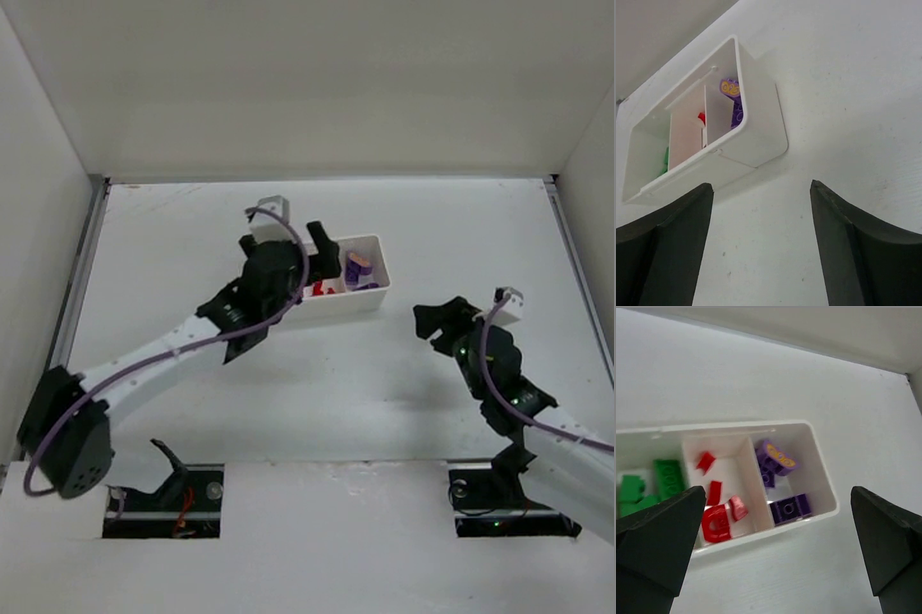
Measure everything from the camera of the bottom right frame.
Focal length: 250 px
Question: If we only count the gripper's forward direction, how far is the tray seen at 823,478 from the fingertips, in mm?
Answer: 124 mm.

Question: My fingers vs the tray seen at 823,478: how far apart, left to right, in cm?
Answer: 5.2 cm right.

